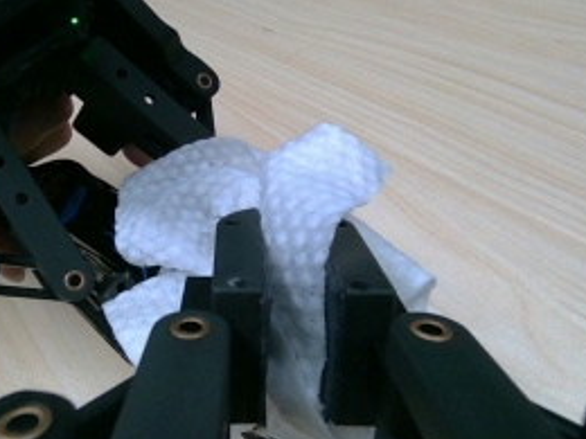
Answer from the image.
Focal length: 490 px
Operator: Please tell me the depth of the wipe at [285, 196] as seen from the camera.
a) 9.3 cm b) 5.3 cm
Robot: a)
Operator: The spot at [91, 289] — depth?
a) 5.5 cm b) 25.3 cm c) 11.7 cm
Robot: c)
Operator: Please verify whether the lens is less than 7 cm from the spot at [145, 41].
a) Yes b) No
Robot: b)
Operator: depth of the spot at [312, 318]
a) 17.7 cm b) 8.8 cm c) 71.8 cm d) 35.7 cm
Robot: b)
